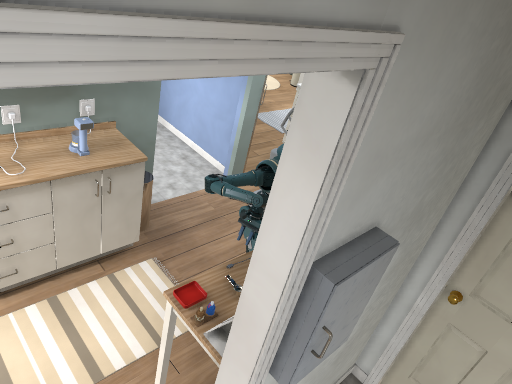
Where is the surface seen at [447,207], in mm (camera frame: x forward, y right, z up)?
(1877, 915, -74)

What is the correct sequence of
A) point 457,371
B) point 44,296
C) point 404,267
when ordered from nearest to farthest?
point 404,267
point 457,371
point 44,296

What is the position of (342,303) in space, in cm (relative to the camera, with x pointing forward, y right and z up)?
(110.6, 24.3, -31.4)

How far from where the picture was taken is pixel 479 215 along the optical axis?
5.814ft

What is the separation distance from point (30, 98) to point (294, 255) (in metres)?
2.132

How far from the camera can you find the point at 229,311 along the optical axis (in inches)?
66.30

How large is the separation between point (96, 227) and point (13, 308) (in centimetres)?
67.5

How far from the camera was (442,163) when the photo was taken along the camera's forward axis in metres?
1.391

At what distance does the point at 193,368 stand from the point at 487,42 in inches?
86.39

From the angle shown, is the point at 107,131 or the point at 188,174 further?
the point at 188,174

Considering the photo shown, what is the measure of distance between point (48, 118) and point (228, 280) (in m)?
1.606

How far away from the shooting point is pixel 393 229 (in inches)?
55.79

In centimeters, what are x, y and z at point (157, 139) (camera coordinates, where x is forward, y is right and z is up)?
(463.7, -116.2, 61.9)

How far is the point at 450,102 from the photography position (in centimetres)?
110.3

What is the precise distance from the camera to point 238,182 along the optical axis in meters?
2.000

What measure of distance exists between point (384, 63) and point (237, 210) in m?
3.149

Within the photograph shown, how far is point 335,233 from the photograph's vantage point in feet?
3.403

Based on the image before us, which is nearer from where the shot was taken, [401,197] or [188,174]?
[401,197]

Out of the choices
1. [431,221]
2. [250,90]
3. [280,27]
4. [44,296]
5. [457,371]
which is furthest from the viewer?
[250,90]

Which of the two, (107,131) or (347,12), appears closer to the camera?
(347,12)

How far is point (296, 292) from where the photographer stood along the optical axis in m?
1.037

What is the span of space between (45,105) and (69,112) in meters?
0.155

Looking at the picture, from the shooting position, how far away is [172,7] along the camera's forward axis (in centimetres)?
39.0
